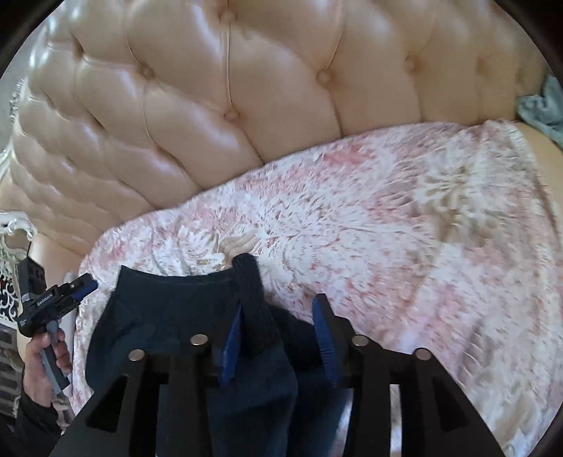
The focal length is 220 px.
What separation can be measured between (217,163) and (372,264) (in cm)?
26.5

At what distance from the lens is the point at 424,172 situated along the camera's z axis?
190 millimetres

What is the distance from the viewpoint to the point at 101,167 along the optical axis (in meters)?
0.281

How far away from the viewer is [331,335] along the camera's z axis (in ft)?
0.271

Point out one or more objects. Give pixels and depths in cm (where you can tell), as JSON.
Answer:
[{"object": "garment", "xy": [252, 302]}, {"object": "light blue cloth", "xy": [542, 105]}, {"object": "bedspread", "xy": [405, 229], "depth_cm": 17.2}, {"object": "tufted cream leather headboard", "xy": [246, 105], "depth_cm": 24.0}]

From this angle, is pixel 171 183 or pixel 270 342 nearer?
pixel 270 342

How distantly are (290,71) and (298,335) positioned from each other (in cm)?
28.4

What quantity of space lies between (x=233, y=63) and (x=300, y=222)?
0.681 feet

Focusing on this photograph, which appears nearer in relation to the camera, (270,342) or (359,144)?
(270,342)

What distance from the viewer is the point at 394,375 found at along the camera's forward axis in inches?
2.48

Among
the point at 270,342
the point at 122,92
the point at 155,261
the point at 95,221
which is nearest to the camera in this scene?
the point at 270,342

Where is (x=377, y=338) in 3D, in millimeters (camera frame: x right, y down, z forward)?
(74, 73, 141)

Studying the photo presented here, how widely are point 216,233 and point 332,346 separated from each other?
0.221 metres

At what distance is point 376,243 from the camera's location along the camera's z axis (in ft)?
0.585

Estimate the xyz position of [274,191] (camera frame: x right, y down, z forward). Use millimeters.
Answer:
(-6, -62, 264)

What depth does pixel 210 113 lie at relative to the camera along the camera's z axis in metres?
0.239

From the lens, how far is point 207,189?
0.354 metres

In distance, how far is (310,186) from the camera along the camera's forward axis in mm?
244
